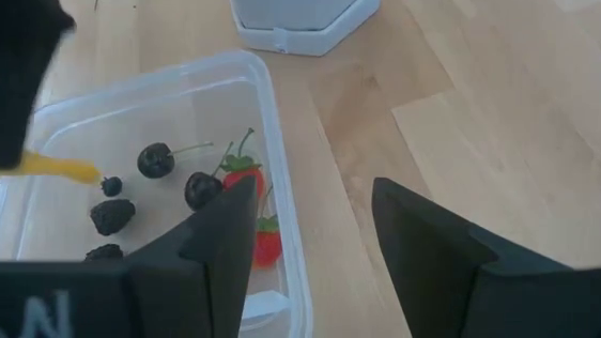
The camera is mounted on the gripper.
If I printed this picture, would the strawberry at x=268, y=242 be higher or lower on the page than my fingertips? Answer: Lower.
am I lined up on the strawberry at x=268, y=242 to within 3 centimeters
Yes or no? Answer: No.
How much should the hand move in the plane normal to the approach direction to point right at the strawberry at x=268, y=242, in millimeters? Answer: 18 millimeters left; 64 millimeters down.
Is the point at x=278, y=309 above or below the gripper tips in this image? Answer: Below.
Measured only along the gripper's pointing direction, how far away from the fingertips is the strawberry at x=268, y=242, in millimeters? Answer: Approximately 70 millimeters.
